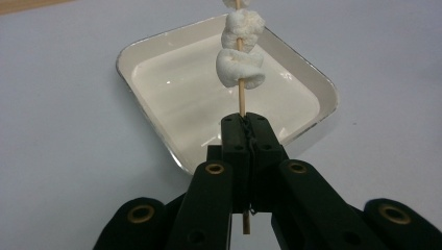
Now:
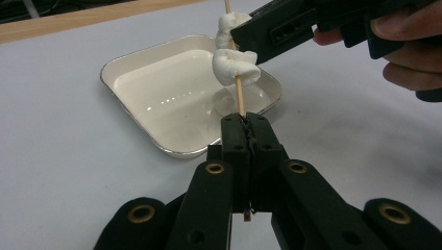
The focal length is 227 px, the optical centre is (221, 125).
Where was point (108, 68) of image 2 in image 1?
[126, 53]
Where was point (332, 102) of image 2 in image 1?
[398, 114]
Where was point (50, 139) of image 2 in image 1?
[55, 140]
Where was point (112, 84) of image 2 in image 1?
[129, 74]
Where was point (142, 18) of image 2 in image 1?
out of view
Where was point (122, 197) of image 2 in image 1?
hidden
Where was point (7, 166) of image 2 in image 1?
[4, 172]
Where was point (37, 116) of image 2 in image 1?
[42, 109]
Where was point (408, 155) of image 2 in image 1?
out of view
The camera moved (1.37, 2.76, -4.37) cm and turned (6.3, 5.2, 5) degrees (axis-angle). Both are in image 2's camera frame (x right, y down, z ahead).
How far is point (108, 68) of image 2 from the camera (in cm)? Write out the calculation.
In image 1: (126, 53)
Lens distortion: small
With the camera's turn undone = (126, 53) rotated by (-6.3, -5.2, -5) degrees = (99, 87)
Shift in y = 87 − 68 = 19 px
Pixels from centre = 87 − 125 = -38 px
Depth = (focal length × move down − pixels from centre × move ahead) ÷ shift = (227 × 2.76 − (-38) × (-4.37)) ÷ 19 = (626.52 − 166.06) ÷ 19 = 460.46 ÷ 19 = 24.2 cm
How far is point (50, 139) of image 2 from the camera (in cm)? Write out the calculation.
In image 1: (55, 140)
Lens distortion: small
With the camera's turn undone = (55, 140) rotated by (-6.3, -5.2, -5) degrees = (21, 184)
Shift in y = 184 − 139 = 45 px
Pixels from centre = 184 − 125 = 59 px
Depth = (focal length × move down − pixels from centre × move ahead) ÷ shift = (227 × 2.76 − 59 × (-4.37)) ÷ 45 = (626.52 − (-257.83)) ÷ 45 = 884.35 ÷ 45 = 19.7 cm
